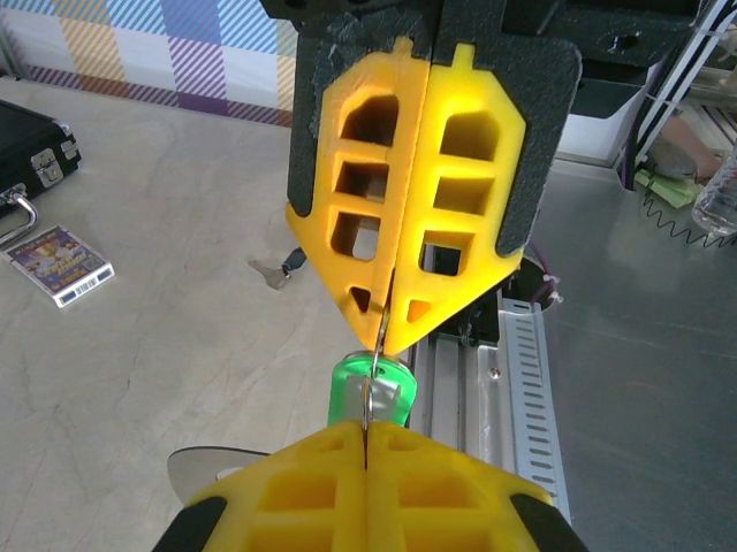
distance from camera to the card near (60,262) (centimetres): 44.2
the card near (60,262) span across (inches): 2.4
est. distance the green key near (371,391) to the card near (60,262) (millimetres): 455
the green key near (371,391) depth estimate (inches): 4.1
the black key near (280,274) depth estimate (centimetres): 48.6
